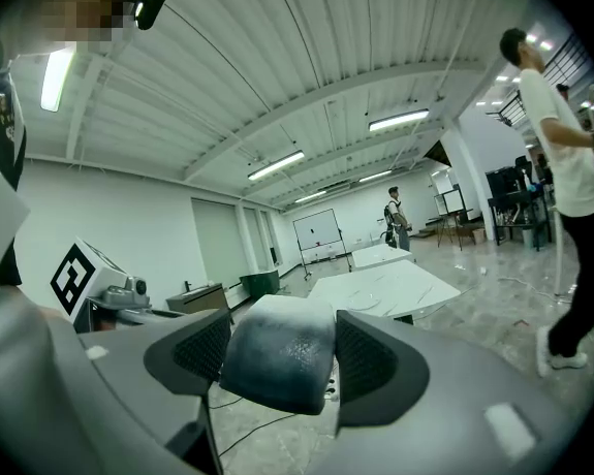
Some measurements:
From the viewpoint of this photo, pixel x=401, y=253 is 6.5 ft away.
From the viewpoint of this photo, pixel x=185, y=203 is 8.5 ft away.
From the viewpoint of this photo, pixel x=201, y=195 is 10.1 ft away.
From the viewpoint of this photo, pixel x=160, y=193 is 7.0 ft away.
